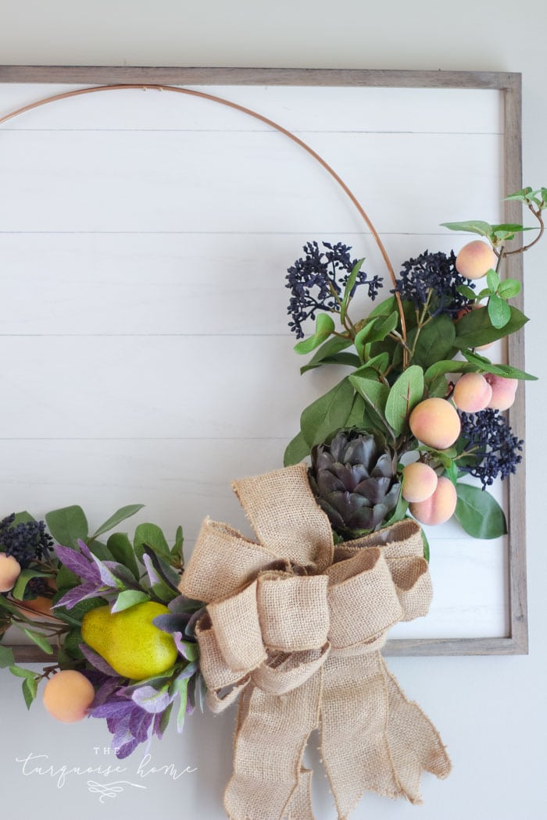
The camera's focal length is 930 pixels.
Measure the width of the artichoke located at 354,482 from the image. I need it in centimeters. 8.8 centimeters, roughly.
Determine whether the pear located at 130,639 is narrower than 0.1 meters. yes
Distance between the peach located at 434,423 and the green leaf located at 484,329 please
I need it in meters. Roughly 0.107 meters.
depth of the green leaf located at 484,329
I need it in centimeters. That's 83.7 centimeters.
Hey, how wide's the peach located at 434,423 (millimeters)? That'd be about 46 millimeters.
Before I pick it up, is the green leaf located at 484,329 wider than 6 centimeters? no
